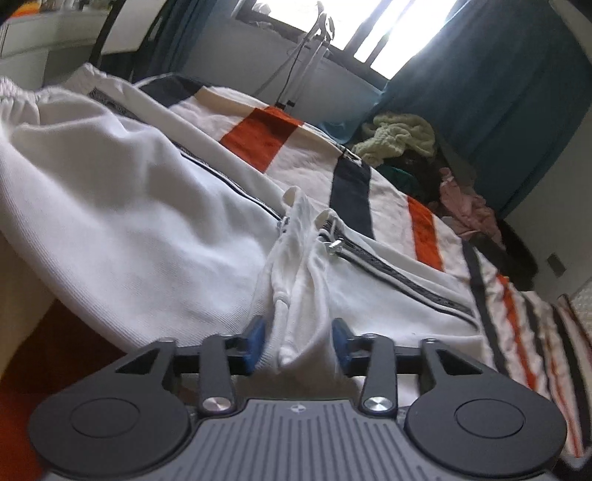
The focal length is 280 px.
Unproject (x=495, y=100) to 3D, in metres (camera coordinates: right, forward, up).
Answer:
(1.268, 1.218, 1.016)

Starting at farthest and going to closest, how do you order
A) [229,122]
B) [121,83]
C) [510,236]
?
1. [510,236]
2. [229,122]
3. [121,83]

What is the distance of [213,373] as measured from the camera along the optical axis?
0.246ft

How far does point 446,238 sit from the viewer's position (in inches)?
24.63

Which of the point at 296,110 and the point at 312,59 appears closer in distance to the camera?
the point at 312,59

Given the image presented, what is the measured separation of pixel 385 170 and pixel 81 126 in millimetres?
1246

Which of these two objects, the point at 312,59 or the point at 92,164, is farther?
the point at 312,59

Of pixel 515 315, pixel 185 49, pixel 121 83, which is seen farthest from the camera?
pixel 185 49

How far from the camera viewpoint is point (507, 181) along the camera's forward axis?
1.57m

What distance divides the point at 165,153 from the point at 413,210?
567 mm

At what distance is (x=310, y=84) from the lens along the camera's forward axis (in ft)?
4.55

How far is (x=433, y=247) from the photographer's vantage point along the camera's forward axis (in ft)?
1.80

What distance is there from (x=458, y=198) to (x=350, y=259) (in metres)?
1.30

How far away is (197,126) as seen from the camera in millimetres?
353

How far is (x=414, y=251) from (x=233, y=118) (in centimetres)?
40.6

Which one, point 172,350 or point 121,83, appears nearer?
point 172,350

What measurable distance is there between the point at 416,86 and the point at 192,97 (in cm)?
139.8

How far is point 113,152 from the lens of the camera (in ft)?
0.52

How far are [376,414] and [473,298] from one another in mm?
598

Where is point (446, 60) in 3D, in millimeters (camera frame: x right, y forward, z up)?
(859, 1123, 1143)

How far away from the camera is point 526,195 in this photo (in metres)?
1.58

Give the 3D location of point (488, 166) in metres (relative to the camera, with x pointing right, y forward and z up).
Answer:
(1.328, 1.525, 0.641)

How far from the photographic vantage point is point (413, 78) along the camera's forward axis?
1225 millimetres
